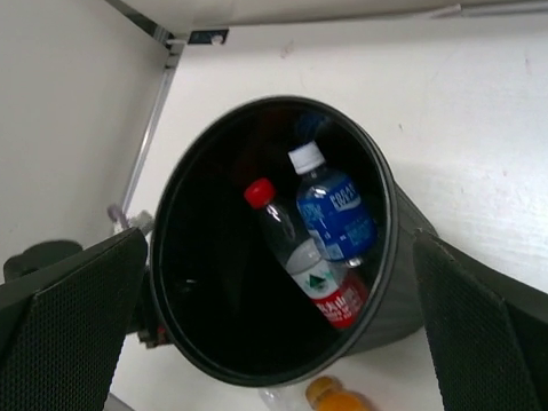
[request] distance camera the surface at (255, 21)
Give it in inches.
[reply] Close to 31.5 inches.
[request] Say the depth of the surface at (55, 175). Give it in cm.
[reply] Somewhere near 84.9 centimetres.
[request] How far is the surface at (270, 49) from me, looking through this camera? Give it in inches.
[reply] 30.4 inches or so.
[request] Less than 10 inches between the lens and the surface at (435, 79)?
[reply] No.
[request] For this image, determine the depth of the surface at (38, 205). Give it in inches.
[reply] Close to 32.9 inches.
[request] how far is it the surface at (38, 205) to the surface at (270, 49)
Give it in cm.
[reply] About 50.7 centimetres apart.
